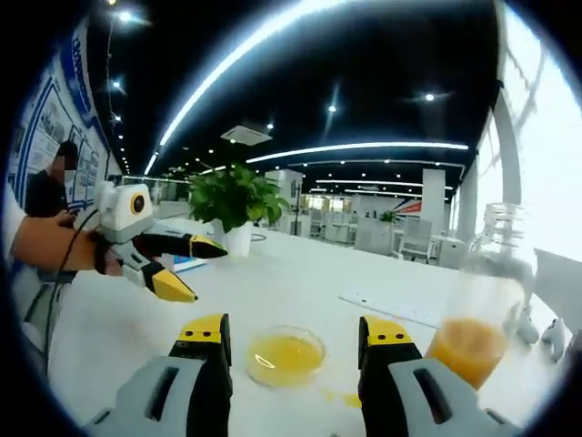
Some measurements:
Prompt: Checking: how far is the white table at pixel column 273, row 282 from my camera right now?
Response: 0.47m

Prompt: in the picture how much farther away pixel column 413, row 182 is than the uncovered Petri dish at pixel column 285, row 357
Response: 4.48m

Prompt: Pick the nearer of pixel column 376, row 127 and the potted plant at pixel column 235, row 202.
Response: The potted plant at pixel column 235, row 202

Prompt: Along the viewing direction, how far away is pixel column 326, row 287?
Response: 0.47m

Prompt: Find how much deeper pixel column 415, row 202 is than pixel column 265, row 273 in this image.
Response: 4.09m

